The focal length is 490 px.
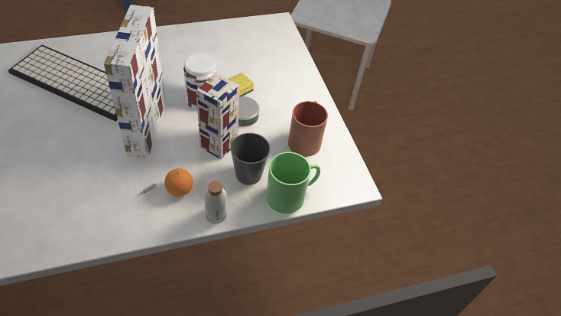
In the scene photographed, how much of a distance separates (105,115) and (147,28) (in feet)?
1.00

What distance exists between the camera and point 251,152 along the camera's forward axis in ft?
3.86

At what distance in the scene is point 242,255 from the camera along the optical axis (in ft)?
6.77

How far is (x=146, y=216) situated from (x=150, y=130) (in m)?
0.22

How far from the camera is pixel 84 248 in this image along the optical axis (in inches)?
40.44

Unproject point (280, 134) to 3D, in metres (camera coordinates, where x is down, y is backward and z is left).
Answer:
(-0.062, -1.277, -0.001)

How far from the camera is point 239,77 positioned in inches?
53.27

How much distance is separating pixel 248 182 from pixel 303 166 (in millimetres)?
143

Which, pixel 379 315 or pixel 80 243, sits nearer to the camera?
pixel 379 315

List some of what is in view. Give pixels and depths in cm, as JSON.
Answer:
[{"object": "box", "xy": [137, 80], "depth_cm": 102.2}, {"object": "bottle", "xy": [215, 203], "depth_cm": 103.0}, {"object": "cup", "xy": [249, 153], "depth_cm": 117.7}, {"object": "jar", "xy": [197, 75], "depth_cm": 120.5}]

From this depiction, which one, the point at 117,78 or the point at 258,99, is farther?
the point at 258,99

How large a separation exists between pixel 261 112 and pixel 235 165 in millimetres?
253

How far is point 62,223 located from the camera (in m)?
1.06

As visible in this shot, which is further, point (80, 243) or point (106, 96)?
point (106, 96)

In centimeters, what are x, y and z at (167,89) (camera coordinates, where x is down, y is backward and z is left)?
(-19.1, -134.4, 31.5)

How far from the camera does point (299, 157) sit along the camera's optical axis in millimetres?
1094

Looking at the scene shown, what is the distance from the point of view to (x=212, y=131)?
3.760 ft

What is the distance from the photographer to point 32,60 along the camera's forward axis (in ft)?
4.42
